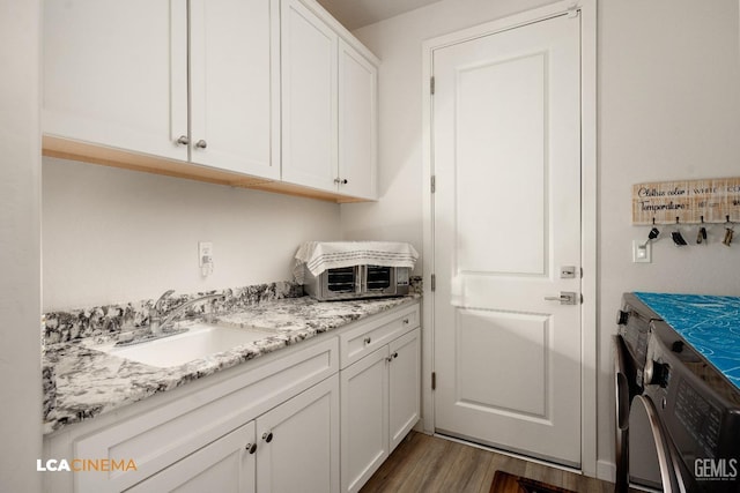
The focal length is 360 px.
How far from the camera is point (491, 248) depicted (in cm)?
204

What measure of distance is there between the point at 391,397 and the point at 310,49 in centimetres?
177

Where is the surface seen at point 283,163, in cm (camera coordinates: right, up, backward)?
(-37, 36, -157)

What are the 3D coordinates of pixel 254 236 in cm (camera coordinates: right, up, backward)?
(-59, 5, -185)

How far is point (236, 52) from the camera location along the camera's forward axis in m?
1.34

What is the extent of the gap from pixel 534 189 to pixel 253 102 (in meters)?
1.45

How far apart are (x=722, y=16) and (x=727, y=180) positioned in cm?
70

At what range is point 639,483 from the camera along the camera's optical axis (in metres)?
1.72

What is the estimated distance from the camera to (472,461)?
1.95 m

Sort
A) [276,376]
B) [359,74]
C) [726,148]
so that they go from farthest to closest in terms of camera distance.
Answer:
1. [359,74]
2. [726,148]
3. [276,376]

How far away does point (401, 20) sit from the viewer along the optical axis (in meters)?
2.30

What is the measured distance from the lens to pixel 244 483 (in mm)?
1029

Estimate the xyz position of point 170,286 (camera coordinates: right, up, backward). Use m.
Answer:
(-0.80, -0.16, -1.45)

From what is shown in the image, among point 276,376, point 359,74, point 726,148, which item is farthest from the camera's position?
point 359,74

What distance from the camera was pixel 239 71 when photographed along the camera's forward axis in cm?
135

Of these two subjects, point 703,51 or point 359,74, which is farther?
point 359,74

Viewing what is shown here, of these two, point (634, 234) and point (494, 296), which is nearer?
point (634, 234)

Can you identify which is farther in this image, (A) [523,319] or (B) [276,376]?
(A) [523,319]

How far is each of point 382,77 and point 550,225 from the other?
139 cm

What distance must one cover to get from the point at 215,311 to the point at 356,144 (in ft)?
3.89

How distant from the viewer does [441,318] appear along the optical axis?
2193 millimetres

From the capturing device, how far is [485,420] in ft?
6.81

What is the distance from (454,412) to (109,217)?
1.99 m
